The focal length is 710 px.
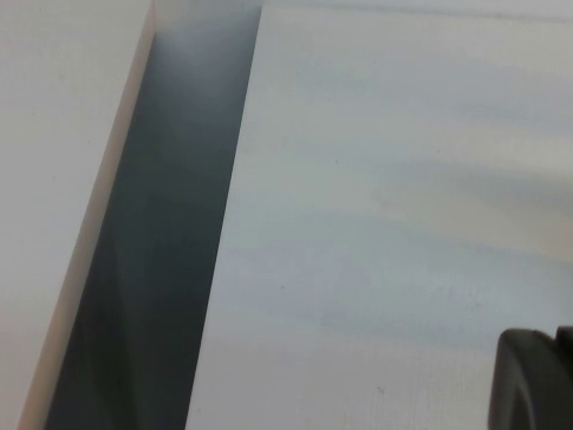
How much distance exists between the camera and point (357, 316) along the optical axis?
0.325m

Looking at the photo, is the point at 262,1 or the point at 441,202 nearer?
the point at 441,202

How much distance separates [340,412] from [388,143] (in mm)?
196

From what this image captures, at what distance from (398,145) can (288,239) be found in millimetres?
112

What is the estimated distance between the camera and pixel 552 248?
36.3cm

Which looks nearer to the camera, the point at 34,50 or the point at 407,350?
the point at 407,350

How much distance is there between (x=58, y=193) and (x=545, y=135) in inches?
11.50

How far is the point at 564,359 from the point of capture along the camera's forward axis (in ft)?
0.325

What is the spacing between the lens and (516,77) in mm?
502

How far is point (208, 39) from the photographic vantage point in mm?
631

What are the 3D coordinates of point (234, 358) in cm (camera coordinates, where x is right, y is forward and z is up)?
(-2.2, 30.3, -6.1)

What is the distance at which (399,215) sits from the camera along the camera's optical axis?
1.255 feet

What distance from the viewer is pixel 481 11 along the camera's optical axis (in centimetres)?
59.9

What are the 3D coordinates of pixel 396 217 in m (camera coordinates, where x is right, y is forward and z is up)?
(0.059, 0.381, -0.002)

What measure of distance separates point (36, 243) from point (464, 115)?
273mm

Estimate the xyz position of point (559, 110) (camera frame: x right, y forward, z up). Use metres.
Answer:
(0.177, 0.469, 0.068)

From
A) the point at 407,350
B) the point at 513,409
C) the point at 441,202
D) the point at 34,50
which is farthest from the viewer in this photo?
the point at 34,50

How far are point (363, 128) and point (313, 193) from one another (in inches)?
2.98

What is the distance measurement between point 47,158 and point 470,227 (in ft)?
0.793

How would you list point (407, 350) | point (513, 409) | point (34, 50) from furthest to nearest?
1. point (34, 50)
2. point (407, 350)
3. point (513, 409)

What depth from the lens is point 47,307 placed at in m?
0.328

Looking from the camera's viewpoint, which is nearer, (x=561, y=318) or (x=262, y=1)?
(x=561, y=318)

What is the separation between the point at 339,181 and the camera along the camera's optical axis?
1.318 ft
